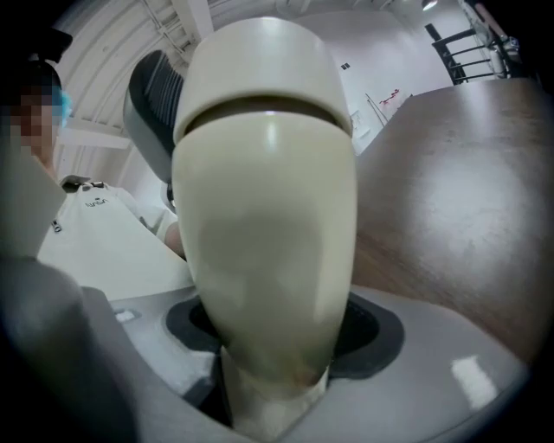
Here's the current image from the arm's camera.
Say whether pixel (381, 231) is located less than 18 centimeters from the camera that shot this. No
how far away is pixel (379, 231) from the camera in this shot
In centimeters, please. Around 24.1 centimeters.
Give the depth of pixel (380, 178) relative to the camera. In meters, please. About 0.329 meters.
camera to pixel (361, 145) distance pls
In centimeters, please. That's 137.7 centimeters.
